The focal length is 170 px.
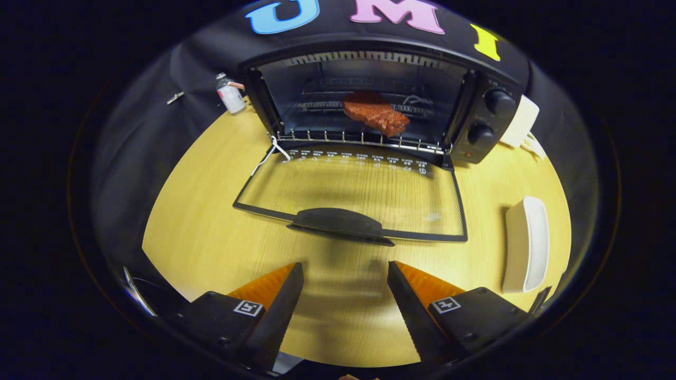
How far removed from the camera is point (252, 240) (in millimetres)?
191

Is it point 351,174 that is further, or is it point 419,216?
point 351,174

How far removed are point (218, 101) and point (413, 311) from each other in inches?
39.56

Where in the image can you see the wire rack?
(364, 138)

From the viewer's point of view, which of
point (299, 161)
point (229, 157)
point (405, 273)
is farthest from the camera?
point (229, 157)

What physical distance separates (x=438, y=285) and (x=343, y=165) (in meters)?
0.19

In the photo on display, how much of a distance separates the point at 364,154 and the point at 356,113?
70 mm

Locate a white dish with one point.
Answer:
[528, 243]

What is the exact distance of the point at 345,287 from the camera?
0.15m

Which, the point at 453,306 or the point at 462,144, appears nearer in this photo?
the point at 453,306

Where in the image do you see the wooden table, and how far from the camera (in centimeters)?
[200, 232], 20.7 centimeters

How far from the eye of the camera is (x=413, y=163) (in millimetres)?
214

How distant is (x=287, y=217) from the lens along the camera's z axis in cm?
15.9

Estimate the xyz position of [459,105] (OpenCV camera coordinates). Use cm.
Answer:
(12.6, -11.4, 12.8)

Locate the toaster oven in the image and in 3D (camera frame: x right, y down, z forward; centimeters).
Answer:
[369,100], at (3.5, -14.3, 18.9)

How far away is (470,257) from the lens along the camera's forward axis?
0.15 m

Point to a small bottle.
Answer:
(230, 94)

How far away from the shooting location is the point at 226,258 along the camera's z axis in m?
0.18

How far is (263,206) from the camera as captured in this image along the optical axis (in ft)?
0.69

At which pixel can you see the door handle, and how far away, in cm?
[338,224], 14.8 cm

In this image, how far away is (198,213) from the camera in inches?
8.91

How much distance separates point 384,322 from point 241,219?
0.23 meters

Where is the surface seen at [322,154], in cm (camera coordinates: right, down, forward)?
(-2.8, -7.0, 24.0)
